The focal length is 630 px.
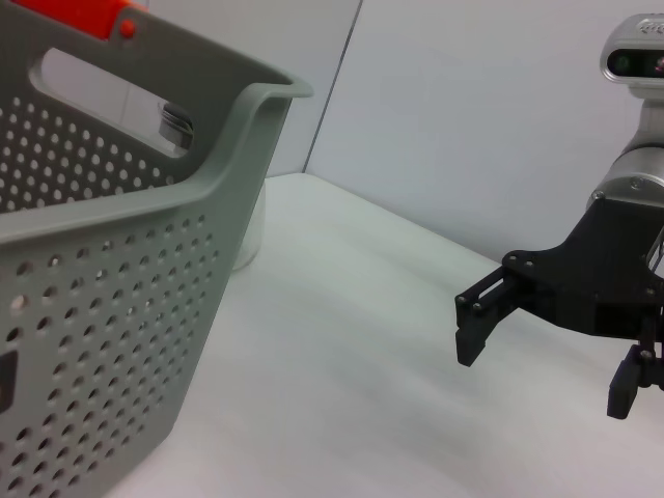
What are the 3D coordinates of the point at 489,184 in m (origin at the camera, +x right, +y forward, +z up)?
(0.212, 0.819, 0.090)

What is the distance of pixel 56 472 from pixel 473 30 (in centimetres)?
71.4

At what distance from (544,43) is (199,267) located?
640 mm

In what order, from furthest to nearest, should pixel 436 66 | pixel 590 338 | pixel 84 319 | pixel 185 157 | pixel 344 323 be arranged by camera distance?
pixel 436 66, pixel 590 338, pixel 344 323, pixel 185 157, pixel 84 319

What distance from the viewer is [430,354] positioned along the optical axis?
1.688 feet

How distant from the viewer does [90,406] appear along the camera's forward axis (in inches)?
8.87

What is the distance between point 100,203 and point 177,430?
0.638 feet

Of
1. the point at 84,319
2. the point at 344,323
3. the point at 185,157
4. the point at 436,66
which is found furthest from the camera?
the point at 436,66

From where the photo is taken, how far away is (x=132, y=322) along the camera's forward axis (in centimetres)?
22.6

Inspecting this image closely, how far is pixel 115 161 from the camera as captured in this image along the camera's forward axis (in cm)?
34.8

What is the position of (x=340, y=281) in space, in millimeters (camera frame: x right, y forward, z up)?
(15, 589, -26)

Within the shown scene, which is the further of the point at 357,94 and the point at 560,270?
the point at 357,94

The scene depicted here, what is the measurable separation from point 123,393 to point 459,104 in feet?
2.167

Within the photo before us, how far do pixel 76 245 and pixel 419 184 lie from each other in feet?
2.321

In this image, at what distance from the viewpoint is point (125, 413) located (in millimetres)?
254

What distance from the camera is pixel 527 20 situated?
75.6 cm

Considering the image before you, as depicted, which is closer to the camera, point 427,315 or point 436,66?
point 427,315

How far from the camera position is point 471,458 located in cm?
40.4

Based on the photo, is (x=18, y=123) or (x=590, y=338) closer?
(x=18, y=123)

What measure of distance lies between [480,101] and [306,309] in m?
0.427

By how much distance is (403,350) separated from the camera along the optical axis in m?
0.505

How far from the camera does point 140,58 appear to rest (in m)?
0.328

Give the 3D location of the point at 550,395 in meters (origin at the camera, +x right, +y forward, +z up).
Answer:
(0.184, 0.520, -0.117)
